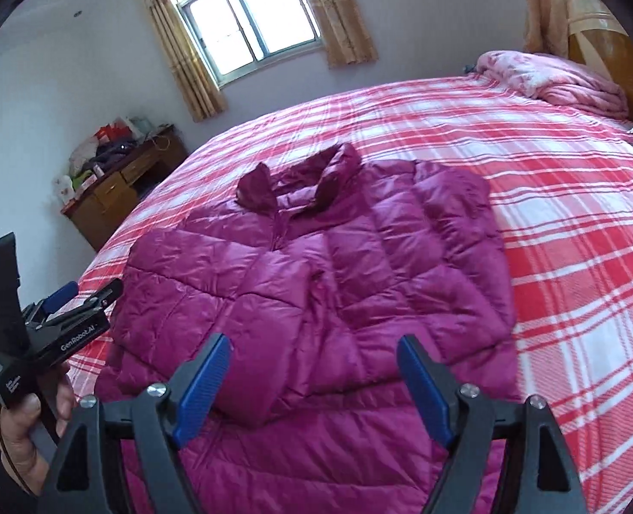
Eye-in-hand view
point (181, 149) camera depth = 213.1 centimetres
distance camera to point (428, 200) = 23.6 centimetres
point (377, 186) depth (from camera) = 28.5 centimetres
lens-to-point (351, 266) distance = 22.1 centimetres
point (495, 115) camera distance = 43.8 centimetres
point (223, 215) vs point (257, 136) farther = Point (257, 136)
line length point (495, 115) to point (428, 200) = 45.9 centimetres
